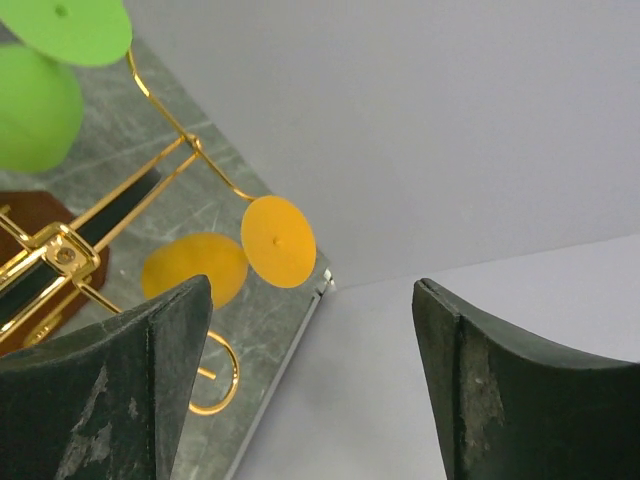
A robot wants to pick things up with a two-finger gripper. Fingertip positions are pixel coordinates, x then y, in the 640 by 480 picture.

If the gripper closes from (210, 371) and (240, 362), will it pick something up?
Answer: Yes

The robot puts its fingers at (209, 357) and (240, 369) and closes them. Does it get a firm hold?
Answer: Yes

